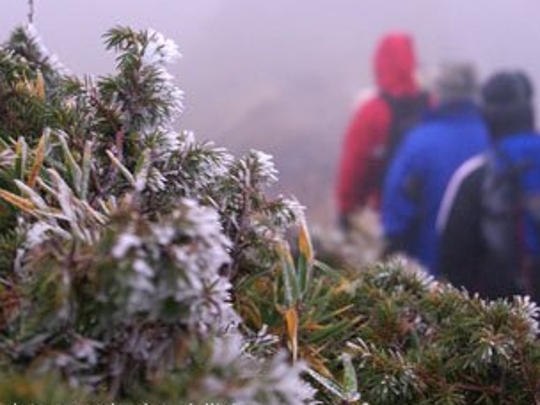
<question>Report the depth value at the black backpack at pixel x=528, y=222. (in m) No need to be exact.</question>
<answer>2.8 metres or so.</answer>
